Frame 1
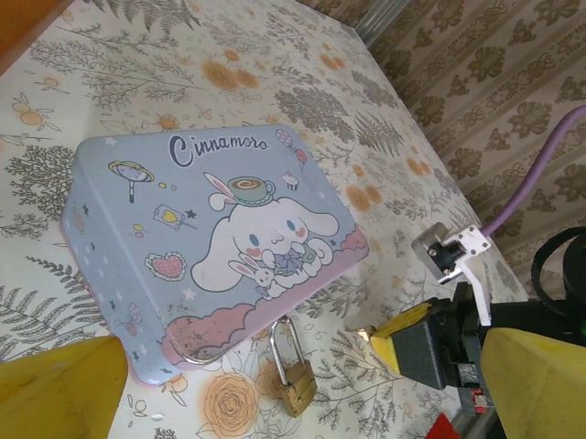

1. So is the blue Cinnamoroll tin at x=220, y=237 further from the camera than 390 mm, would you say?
no
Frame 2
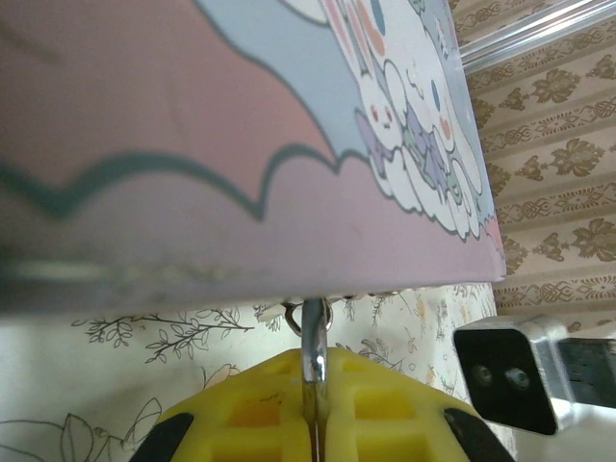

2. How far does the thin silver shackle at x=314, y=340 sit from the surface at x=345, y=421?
The real-world distance between the surface at x=345, y=421 and the thin silver shackle at x=314, y=340 is approximately 15 mm.
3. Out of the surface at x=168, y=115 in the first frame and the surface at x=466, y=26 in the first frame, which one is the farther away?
Of the surface at x=168, y=115 in the first frame and the surface at x=466, y=26 in the first frame, the one farther from the camera is the surface at x=466, y=26 in the first frame.
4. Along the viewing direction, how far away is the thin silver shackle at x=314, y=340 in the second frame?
The thin silver shackle at x=314, y=340 in the second frame appears at a camera distance of 71 mm.
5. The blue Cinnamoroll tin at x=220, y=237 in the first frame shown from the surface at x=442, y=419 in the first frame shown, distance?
In the real scene, the blue Cinnamoroll tin at x=220, y=237 in the first frame shown and the surface at x=442, y=419 in the first frame shown are separated by 290 mm, point to point.
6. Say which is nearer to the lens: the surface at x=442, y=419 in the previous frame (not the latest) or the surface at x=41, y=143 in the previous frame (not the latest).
The nearer to the camera, of the surface at x=442, y=419 in the previous frame (not the latest) and the surface at x=41, y=143 in the previous frame (not the latest), is the surface at x=41, y=143 in the previous frame (not the latest).
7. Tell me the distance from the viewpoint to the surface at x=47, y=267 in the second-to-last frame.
In camera coordinates, the surface at x=47, y=267 in the second-to-last frame has a depth of 207 mm.
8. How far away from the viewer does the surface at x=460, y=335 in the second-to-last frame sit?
The camera sees the surface at x=460, y=335 in the second-to-last frame at a depth of 269 mm.
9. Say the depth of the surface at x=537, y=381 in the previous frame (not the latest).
Measured from the camera, the surface at x=537, y=381 in the previous frame (not the latest) is 73 mm away.
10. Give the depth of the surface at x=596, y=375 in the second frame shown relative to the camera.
The image puts the surface at x=596, y=375 in the second frame shown at a depth of 135 mm.
